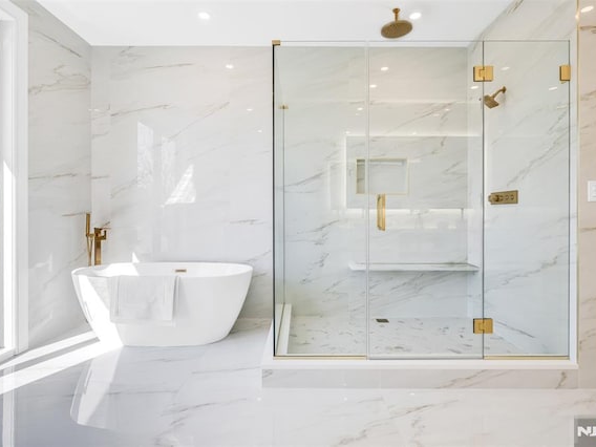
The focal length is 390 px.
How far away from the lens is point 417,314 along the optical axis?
229 cm

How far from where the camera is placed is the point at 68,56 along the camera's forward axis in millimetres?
3284

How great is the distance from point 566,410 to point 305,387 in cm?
129

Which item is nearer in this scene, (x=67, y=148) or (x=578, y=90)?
(x=578, y=90)

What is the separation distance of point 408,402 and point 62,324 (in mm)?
2810

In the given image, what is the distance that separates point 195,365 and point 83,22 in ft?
9.22

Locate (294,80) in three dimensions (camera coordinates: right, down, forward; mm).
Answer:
(-20, -834, 2257)

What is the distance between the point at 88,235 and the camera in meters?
3.43

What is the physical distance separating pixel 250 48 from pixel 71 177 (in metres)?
1.93

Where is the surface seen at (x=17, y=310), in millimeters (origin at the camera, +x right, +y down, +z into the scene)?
(-1931, 596, 2704)

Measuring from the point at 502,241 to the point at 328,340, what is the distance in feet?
4.03

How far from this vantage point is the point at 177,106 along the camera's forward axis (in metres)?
3.59

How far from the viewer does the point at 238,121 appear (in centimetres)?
356

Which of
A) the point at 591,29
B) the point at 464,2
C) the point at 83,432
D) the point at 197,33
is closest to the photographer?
the point at 83,432

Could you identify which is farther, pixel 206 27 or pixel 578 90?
pixel 206 27

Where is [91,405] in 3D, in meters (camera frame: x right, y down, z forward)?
(-1.03, 0.91, 1.95)

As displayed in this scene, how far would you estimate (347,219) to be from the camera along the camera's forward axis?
7.33 ft

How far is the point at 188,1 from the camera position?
281cm

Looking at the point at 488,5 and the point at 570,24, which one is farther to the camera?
the point at 488,5

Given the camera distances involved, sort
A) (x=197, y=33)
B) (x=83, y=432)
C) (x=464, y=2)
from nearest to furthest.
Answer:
(x=83, y=432), (x=464, y=2), (x=197, y=33)

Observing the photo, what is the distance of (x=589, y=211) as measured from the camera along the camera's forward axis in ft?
6.78

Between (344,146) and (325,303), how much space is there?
918mm

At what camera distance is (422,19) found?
2918mm
